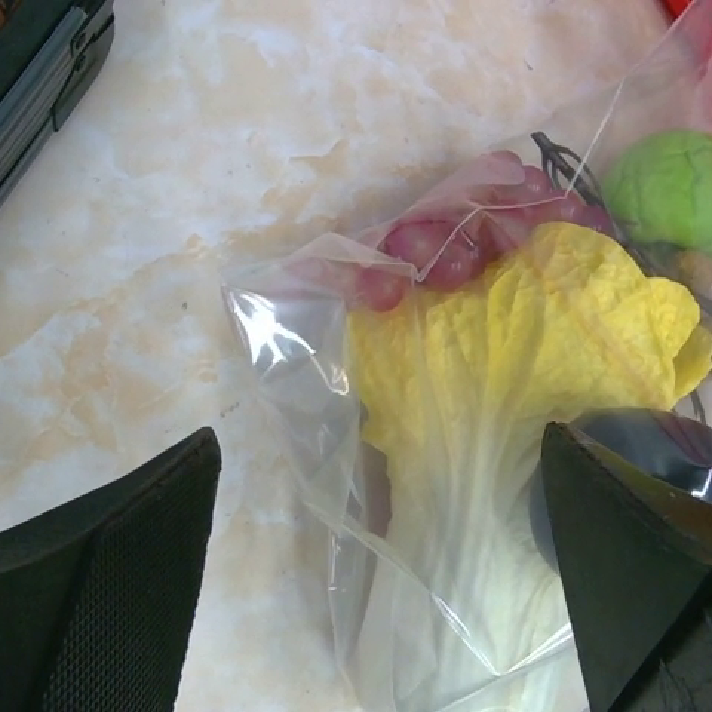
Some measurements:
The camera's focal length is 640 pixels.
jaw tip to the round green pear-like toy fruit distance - 22.3 cm
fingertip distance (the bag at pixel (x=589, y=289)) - 10.6 cm
